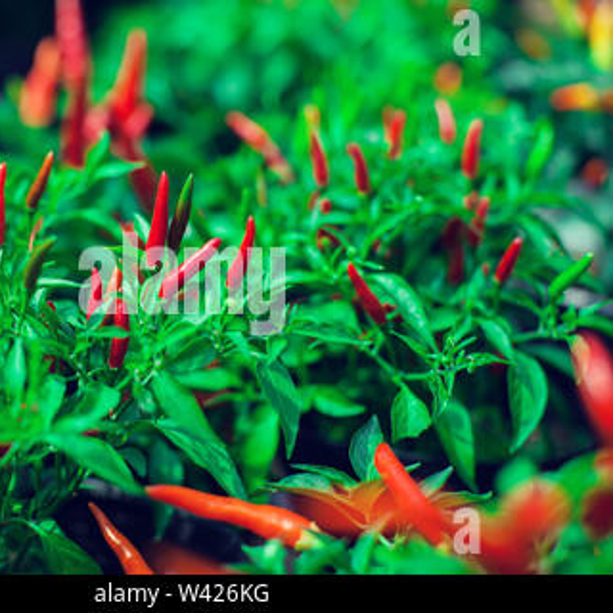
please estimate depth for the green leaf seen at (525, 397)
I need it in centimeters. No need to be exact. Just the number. 50
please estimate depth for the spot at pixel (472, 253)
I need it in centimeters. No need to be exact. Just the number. 57
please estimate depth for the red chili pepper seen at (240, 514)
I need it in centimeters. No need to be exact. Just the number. 46
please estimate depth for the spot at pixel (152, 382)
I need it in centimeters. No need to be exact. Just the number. 46
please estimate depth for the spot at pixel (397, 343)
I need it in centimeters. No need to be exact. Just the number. 54
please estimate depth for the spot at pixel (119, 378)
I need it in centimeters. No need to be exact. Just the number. 47
